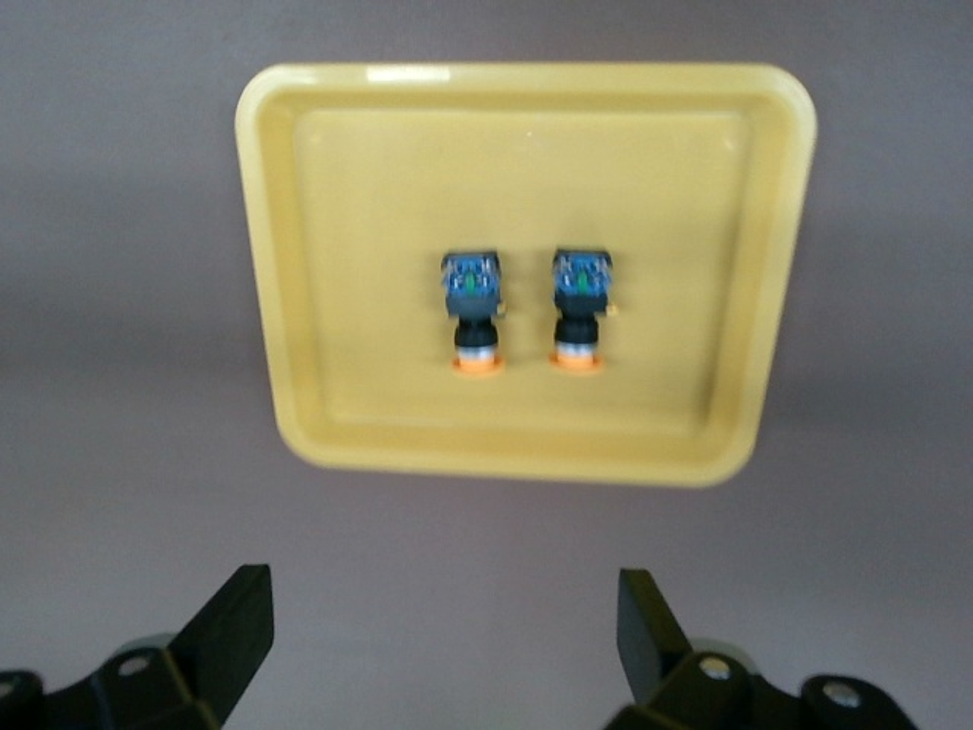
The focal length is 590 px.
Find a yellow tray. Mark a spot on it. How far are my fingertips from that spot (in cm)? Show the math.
Where the fingertips would meet: at (451, 581), depth ≈ 16.4 cm
Yellow tray: at (380, 168), depth ≈ 37.5 cm
Ahead = object depth - fingertip depth = 37.5 - 16.4 = 21.1 cm
Right of the fingertips ≈ -5.9 cm
Down from the fingertips ≈ -18.7 cm
Straight-line distance = sqrt(ahead^2 + right^2 + down^2) = sqrt(21.1^2 + (-5.9)^2 + (-18.7)^2) = 28.8 cm
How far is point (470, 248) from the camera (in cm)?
39.0
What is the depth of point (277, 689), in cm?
55.8
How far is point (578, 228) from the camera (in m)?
0.379
